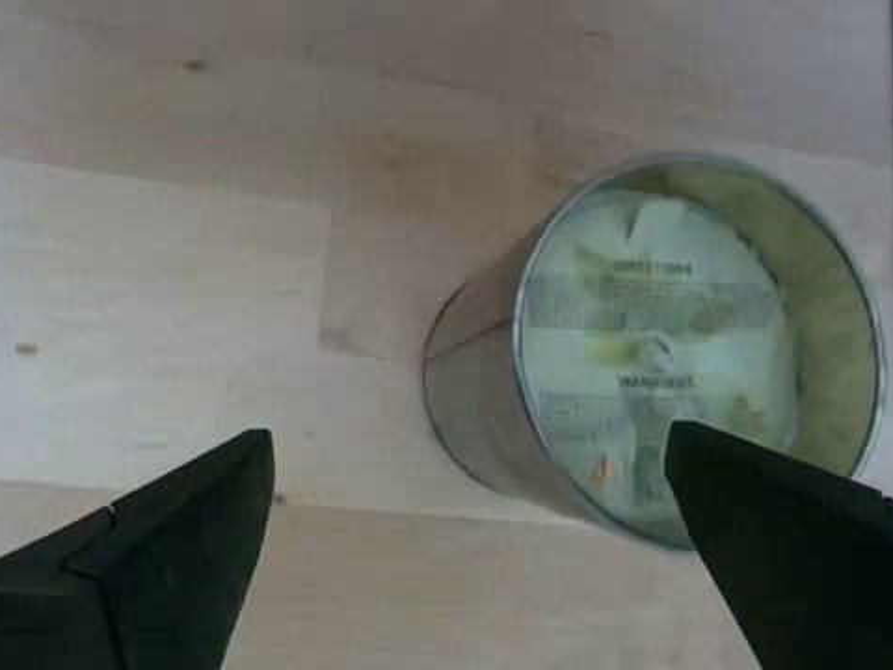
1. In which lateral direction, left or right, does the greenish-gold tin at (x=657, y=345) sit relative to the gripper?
right
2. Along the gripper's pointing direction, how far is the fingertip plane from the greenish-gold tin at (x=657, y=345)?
0.9 in
